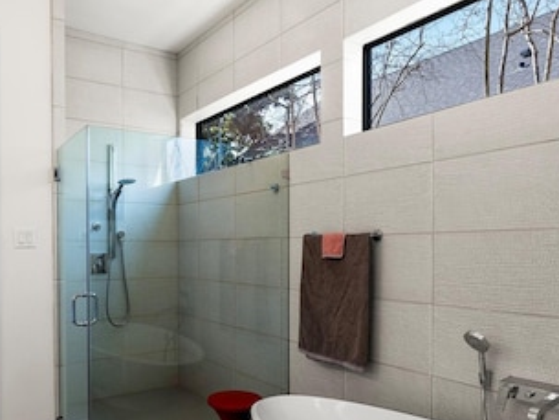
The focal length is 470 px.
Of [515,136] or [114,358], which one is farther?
[114,358]

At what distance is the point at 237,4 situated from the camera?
10.7 ft

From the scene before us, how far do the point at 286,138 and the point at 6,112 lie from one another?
5.69 feet

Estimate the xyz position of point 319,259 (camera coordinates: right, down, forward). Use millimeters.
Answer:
(179, 259, 2386)

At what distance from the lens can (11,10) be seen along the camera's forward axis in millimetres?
2553

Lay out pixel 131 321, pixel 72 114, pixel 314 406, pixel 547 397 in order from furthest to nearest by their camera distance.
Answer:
pixel 72 114 → pixel 131 321 → pixel 314 406 → pixel 547 397

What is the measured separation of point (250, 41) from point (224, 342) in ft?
6.30

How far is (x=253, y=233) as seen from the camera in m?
2.70

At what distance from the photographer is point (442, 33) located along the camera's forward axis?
8.01ft

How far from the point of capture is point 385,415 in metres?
1.88

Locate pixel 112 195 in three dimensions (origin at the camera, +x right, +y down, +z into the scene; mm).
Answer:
(-866, -70, 2317)

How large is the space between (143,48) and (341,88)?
6.57ft

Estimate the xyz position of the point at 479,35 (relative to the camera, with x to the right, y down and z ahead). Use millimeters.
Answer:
(840, -741, 2318)

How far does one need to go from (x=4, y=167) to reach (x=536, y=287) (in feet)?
8.31

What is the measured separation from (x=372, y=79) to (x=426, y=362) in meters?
1.45

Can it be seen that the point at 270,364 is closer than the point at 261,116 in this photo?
Yes

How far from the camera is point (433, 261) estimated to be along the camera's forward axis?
6.68ft

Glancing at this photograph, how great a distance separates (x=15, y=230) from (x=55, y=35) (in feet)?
3.79

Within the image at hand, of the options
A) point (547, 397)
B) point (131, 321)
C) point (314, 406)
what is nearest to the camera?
point (547, 397)

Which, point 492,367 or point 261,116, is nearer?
point 492,367

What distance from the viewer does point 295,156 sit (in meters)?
2.66

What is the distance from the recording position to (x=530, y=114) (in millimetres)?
1837

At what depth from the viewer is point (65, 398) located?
2.48m
